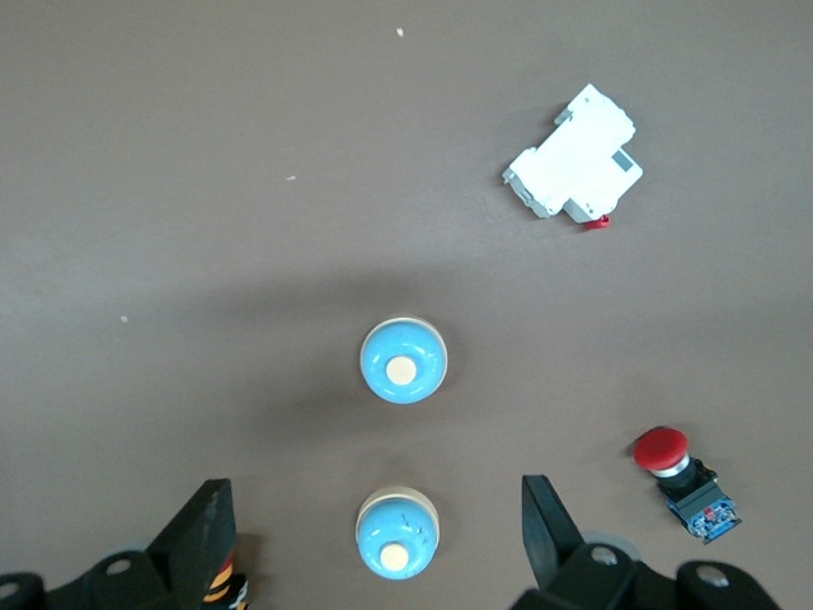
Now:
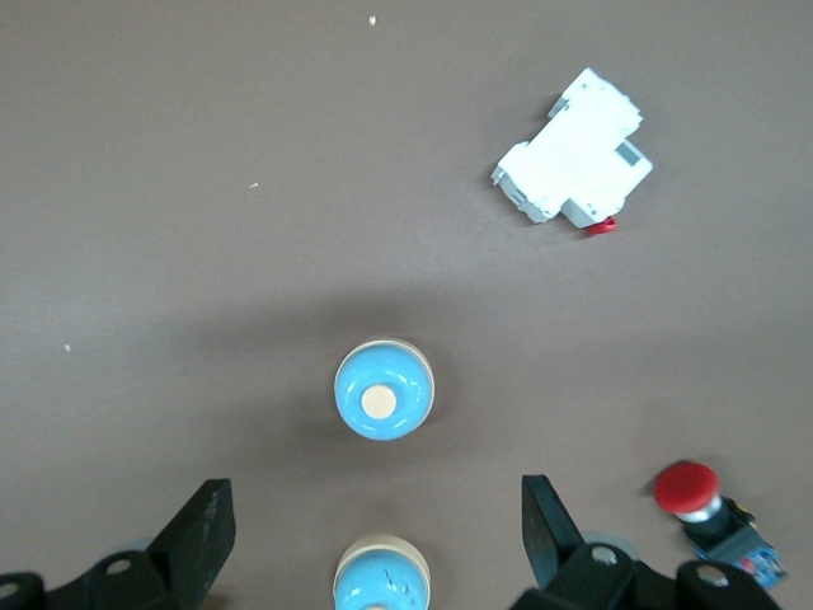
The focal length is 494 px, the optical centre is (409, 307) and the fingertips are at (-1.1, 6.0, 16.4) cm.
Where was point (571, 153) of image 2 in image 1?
[573, 158]
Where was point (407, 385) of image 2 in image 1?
[425, 357]
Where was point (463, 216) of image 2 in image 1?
[476, 210]
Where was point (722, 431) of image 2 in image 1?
[695, 402]
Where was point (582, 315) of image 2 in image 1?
[578, 299]
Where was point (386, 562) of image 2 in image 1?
[403, 508]
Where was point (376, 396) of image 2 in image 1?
[398, 365]
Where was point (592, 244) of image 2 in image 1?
[589, 238]
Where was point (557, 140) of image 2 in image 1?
[561, 146]
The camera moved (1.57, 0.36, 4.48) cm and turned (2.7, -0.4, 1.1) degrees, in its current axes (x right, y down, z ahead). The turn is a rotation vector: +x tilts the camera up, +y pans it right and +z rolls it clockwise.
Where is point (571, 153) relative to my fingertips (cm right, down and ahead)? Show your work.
Same point in image 1: (573, 158)
Lens distortion: small
Corrected for the turn = (573, 158) rotated by (-2.7, 0.4, -1.1) degrees = (572, 180)
Parallax in y = 180 − 153 = 27 px
Pixels from centre = 180 − 307 = -127 px
Depth = (focal length × move down − pixels from centre × move ahead) / parallax = (494 × 0.36 − (-127) × 4.48) / 27 = (177.84 − (-568.96)) / 27 = 746.8 / 27 = 27.7 cm
Right of the camera = (x − centre x) × depth / focal length = (571 − 409) × 27.7 / 494 = 9.1 cm
Down from the camera = (y − centre y) × depth / focal length = (153 − 307) × 27.7 / 494 = -8.6 cm
Offset = (right, down, depth) − fingertips = (9.1, -8.6, 27.7) − (-1.1, 6.0, 16.4) = (10.2, -14.6, 11.3) cm
Between the fingers? no
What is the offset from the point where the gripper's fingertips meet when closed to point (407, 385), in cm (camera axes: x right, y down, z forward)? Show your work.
Same point in image 1: (425, 357)
Lens distortion: small
Corrected for the turn = (425, 357) rotated by (-2.7, 0.4, -1.1) degrees = (430, 380)
Parallax in x = 430 − 407 = 23 px
Pixels from centre = 430 − 409 = 21 px
Depth = (focal length × move right − pixels from centre × move ahead) / parallax = (494 × 1.57 − 21 × 4.48) / 23 = (775.58 − 94.08) / 23 = 681.5 / 23 = 29.6 cm
Right of the camera = (x − centre x) × depth / focal length = (407 − 409) × 29.6 / 494 = -0.1 cm
Down from the camera = (y − centre y) × depth / focal length = (385 − 307) × 29.6 / 494 = 4.7 cm
Offset = (right, down, depth) − fingertips = (-0.1, 4.7, 29.6) − (-1.1, 6.0, 16.4) = (1.0, -1.3, 13.2) cm
Between the fingers? no
